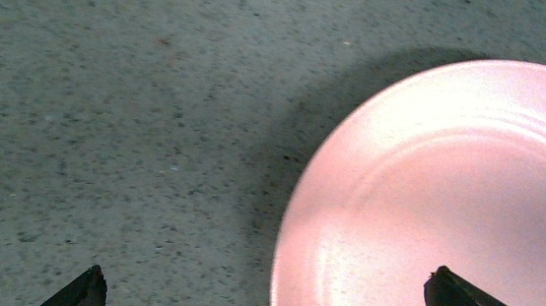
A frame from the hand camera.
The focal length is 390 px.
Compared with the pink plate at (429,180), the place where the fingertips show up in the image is lower.
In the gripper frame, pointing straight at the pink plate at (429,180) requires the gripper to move down.
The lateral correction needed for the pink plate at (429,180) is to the right.
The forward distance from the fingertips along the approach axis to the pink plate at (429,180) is 10.9 centimetres.
